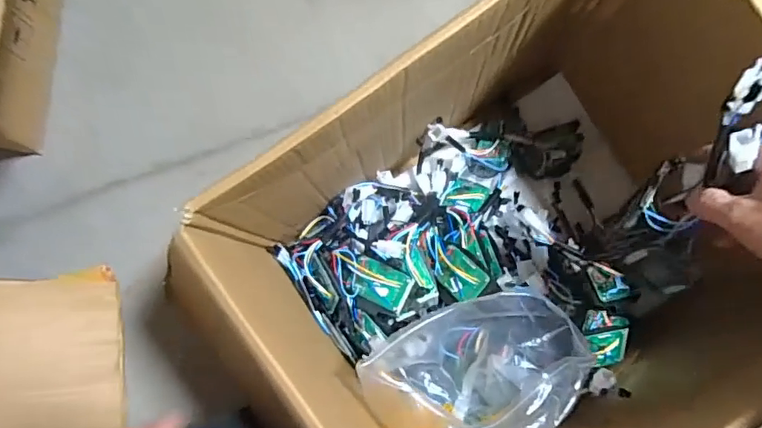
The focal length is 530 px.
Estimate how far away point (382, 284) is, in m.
0.698
